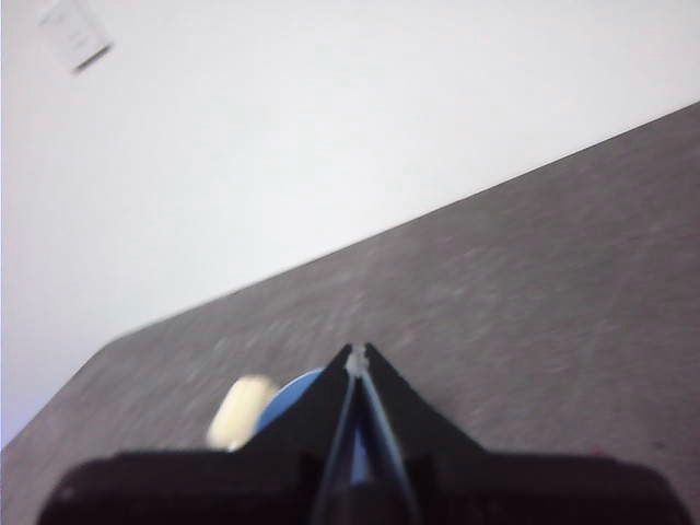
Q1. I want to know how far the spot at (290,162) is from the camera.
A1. 79.5 cm.

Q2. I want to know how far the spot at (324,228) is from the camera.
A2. 84.9 cm.

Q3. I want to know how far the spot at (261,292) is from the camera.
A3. 88.0 cm.

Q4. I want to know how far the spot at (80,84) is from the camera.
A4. 78.3 cm.

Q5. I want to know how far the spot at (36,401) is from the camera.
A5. 102.7 cm.

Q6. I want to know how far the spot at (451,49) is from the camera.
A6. 67.0 cm.

